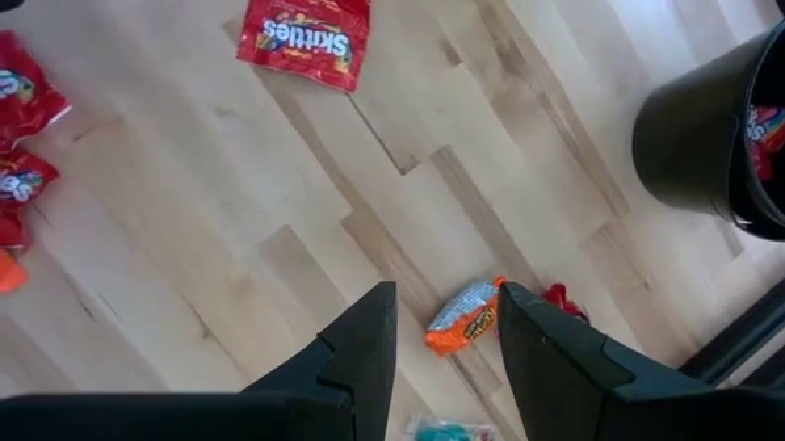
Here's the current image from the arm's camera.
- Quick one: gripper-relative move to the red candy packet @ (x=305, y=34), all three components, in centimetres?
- left by 8.9 cm, up by 8.1 cm, forward by 22.5 cm
